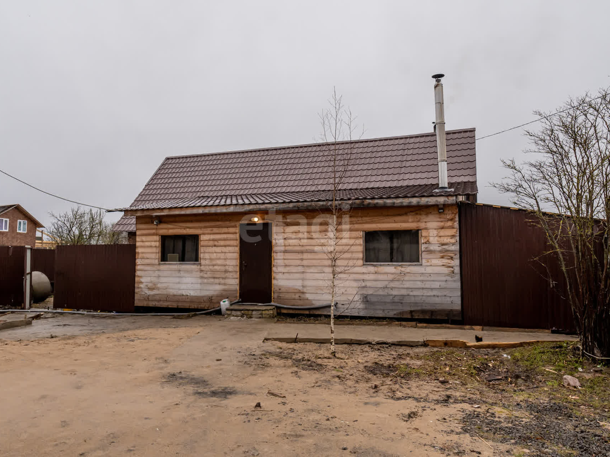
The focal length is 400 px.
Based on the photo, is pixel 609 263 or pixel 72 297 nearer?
pixel 609 263

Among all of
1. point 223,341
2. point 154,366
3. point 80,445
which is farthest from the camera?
point 223,341

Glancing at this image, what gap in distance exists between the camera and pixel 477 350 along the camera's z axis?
7159 millimetres

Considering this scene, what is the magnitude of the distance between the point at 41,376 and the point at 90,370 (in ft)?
1.98

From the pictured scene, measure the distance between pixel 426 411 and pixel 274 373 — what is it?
2270mm

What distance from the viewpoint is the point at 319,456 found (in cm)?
318

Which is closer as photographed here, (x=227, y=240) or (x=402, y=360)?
(x=402, y=360)

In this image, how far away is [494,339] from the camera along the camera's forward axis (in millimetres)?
7656

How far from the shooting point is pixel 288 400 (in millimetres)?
4524

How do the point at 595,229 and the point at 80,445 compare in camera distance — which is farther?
the point at 595,229

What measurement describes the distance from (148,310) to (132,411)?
8.30 m

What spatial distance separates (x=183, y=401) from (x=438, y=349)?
468cm

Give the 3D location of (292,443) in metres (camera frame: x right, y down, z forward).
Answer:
(-0.11, 1.84, 3.40)

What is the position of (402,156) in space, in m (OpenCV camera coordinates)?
(2.90, -2.13, 11.90)

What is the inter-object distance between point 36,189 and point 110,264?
929 cm

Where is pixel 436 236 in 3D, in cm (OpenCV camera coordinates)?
(313, 20, 960)

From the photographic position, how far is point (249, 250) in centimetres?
1099

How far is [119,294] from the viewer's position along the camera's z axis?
40.0ft

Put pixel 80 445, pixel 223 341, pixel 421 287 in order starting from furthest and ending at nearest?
pixel 421 287, pixel 223 341, pixel 80 445

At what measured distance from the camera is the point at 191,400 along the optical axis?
451 cm

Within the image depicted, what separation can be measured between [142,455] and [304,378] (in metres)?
2.68

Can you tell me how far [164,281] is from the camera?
11.7m

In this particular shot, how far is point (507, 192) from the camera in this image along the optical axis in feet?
23.5
